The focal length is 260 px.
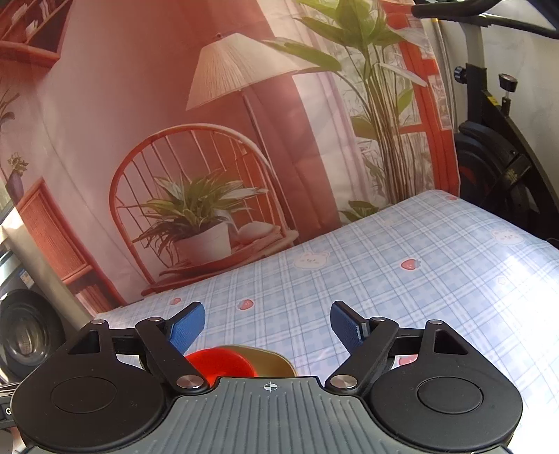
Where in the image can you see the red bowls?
(219, 361)

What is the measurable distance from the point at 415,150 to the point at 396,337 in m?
0.623

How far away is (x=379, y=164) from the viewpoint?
0.568 metres

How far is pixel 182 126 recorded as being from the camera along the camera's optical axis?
1.605ft

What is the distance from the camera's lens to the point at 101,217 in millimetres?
570

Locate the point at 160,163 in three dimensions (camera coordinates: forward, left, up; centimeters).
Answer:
(52.4, 23.6, 17.7)

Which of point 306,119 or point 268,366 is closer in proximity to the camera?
point 268,366

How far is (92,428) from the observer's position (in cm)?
3.4

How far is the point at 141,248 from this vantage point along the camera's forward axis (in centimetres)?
62.4

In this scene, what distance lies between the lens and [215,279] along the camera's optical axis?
548 mm

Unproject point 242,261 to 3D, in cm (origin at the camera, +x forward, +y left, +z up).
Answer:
(66.3, 6.4, -4.6)

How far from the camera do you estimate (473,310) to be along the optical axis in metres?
0.238

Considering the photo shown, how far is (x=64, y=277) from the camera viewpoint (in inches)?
25.09

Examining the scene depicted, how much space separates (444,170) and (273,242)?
511 mm

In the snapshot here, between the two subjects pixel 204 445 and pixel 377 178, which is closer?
pixel 204 445

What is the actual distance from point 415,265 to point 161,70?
59.5 centimetres

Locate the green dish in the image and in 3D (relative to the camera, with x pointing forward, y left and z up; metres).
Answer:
(270, 358), at (0.273, -0.004, -0.128)

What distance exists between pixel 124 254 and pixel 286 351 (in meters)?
0.526

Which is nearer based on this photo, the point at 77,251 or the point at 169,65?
the point at 169,65

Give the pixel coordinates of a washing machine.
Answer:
[24,335]

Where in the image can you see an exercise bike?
[495,157]
